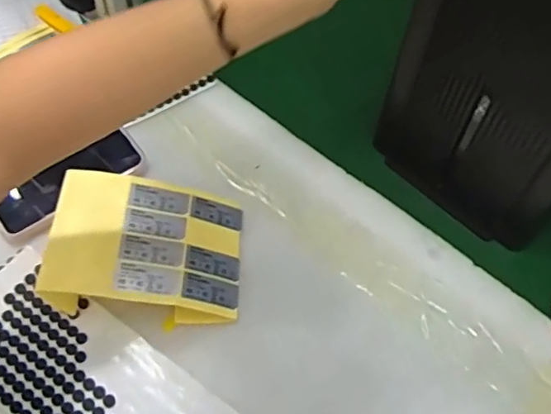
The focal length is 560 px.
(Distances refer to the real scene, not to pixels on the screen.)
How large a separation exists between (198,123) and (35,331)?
0.260m

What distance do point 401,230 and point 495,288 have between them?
0.099m

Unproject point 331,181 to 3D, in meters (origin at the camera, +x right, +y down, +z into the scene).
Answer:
(0.057, -0.026, 0.561)

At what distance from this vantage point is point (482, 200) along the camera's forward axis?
20.43 inches

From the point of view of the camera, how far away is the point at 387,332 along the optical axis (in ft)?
1.599

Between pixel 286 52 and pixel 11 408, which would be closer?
pixel 11 408

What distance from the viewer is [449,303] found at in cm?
49.6

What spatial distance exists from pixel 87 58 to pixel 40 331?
9.96 inches

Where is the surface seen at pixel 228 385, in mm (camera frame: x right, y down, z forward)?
(-39, 147, 462)

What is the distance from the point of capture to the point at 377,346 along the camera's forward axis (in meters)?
0.481

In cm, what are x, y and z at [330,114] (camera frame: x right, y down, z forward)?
(6.4, -10.8, 65.2)

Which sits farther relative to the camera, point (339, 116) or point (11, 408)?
point (339, 116)

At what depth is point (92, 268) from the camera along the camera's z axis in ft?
1.493

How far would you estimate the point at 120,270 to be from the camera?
461 millimetres

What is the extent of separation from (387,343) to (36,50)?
35.2cm

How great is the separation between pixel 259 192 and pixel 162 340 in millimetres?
171

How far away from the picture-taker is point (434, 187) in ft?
1.838

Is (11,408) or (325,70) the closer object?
(11,408)

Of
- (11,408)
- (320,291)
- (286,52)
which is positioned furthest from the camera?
(286,52)

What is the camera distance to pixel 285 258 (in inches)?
20.73

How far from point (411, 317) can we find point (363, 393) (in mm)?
81

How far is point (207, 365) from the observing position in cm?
46.9

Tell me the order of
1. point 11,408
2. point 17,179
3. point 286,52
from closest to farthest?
point 17,179, point 11,408, point 286,52
